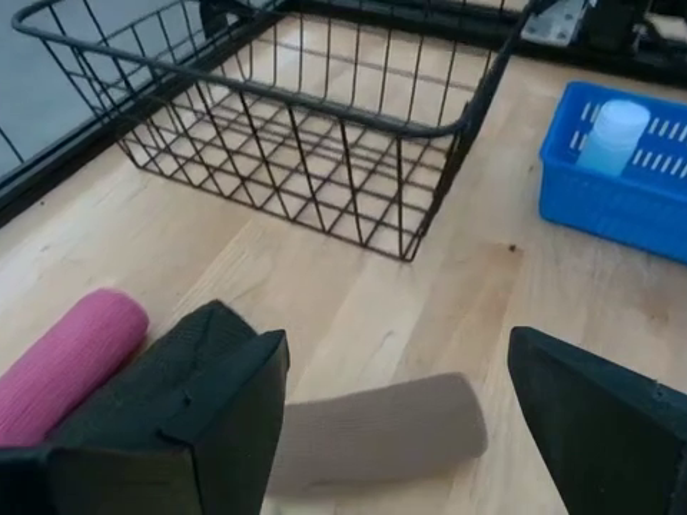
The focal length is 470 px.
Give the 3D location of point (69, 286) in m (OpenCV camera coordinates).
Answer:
(-0.177, 0.019, 0.302)

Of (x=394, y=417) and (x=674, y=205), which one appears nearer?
(x=394, y=417)

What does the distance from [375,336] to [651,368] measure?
0.158m

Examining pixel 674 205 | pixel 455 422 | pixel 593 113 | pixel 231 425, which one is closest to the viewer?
pixel 231 425

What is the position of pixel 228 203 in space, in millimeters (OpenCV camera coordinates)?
(-87, -40, 352)

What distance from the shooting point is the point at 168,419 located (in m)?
0.064

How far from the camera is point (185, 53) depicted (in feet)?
1.578

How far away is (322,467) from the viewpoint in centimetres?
19.9

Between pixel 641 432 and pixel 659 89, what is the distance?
512mm

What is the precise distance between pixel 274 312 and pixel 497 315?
0.450 ft

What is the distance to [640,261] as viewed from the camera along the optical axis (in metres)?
0.308

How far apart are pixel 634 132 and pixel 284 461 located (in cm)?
30.8

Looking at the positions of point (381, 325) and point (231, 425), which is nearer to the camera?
point (231, 425)

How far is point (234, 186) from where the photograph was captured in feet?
1.196

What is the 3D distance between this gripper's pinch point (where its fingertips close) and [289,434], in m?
0.119

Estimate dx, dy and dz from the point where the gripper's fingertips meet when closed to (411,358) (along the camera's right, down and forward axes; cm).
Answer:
(2.6, 3.8, 15.5)

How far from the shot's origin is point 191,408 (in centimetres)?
6.8

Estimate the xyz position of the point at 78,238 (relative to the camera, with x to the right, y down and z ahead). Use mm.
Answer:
(-187, -14, 330)

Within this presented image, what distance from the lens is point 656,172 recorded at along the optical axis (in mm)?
358

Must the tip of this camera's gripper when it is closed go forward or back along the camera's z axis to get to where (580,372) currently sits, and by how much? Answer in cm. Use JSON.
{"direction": "back", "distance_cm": 3.1}

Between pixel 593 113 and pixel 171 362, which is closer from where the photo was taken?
pixel 171 362

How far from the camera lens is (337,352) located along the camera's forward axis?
267mm

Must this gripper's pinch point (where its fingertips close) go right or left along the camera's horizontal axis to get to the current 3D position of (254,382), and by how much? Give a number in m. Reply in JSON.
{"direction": "left", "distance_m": 0.029}

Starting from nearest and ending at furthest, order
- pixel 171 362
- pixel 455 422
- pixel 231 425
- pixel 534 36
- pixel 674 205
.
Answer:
pixel 231 425 < pixel 455 422 < pixel 171 362 < pixel 674 205 < pixel 534 36

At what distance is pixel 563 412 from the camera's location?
8.2cm

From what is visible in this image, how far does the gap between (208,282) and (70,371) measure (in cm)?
9.6

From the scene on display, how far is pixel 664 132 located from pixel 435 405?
289 mm
